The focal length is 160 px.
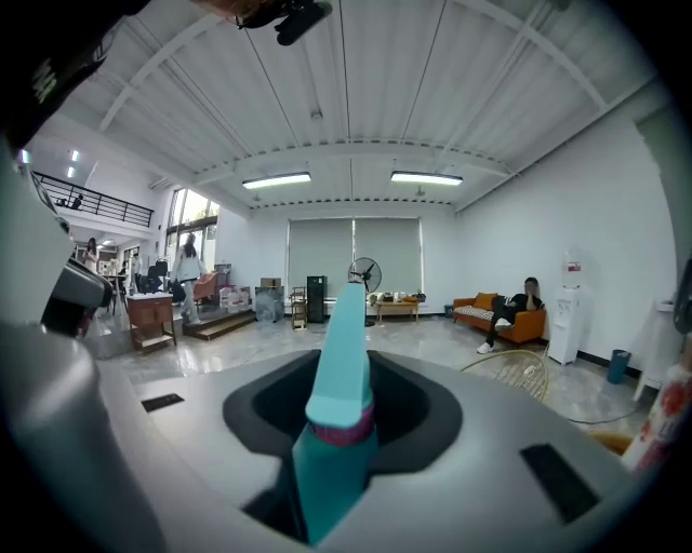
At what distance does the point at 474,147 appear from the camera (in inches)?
62.57

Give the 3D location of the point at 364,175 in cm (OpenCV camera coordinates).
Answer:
(33.6, -176.1, 266.3)

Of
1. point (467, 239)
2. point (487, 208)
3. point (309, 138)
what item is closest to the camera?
point (309, 138)

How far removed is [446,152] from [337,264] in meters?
3.016

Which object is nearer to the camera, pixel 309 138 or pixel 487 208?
pixel 309 138

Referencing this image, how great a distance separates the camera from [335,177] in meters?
2.747

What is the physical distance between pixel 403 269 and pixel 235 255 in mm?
4393

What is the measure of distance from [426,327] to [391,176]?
8.826ft

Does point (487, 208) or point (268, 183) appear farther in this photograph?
point (487, 208)

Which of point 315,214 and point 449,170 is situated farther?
point 315,214

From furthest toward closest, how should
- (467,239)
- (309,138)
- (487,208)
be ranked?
(467,239) > (487,208) > (309,138)

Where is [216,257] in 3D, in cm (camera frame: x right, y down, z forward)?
(-369.3, -45.1, 393.6)

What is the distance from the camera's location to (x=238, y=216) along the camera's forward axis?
3.946m

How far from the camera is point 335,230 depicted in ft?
12.772

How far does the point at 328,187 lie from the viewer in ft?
10.139

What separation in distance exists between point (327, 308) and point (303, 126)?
132.38 inches

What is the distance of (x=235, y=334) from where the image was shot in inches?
94.41

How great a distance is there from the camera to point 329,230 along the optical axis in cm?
390.0

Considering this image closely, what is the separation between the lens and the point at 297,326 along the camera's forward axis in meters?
2.932

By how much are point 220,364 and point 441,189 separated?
4.692 m

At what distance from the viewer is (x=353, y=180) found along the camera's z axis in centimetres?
285.8

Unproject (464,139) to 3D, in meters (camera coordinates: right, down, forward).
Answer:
(1.567, -1.774, 1.508)

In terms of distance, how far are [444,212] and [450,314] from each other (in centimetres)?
251.5
